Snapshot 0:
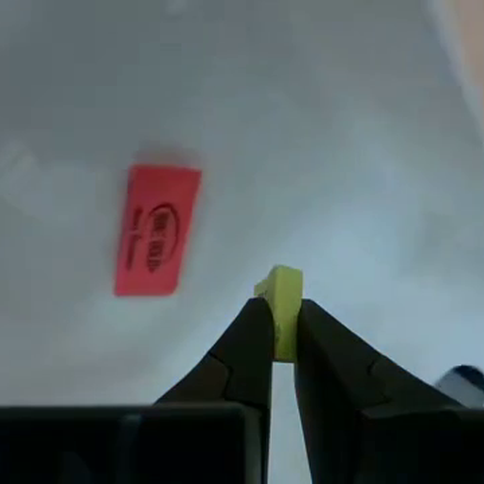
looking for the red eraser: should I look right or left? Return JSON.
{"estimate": "left"}
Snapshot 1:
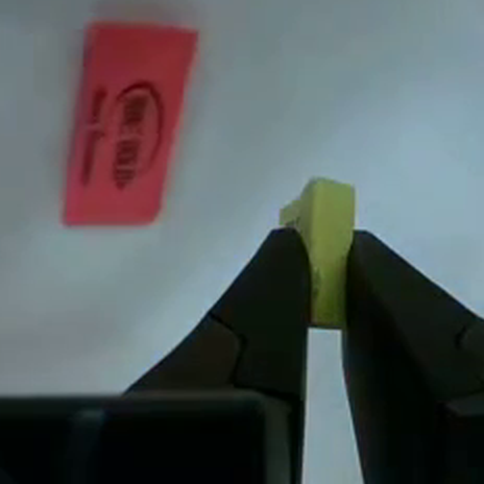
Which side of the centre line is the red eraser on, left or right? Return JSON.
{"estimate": "left"}
